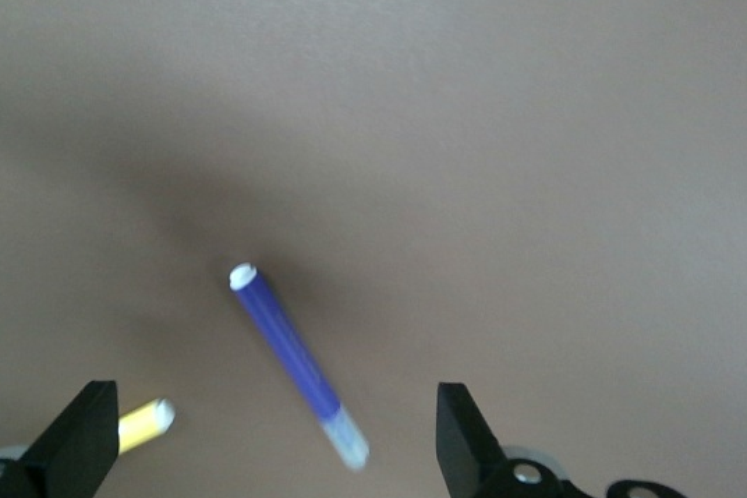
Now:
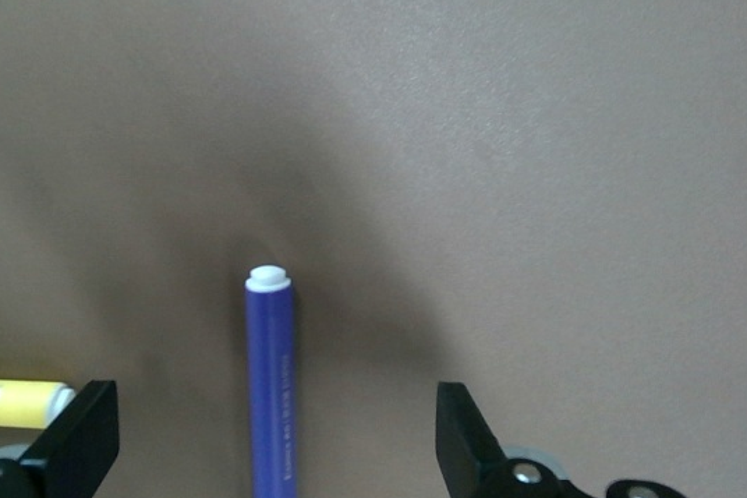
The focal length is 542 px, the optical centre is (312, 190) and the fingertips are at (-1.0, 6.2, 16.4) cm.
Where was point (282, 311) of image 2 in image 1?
[263, 292]
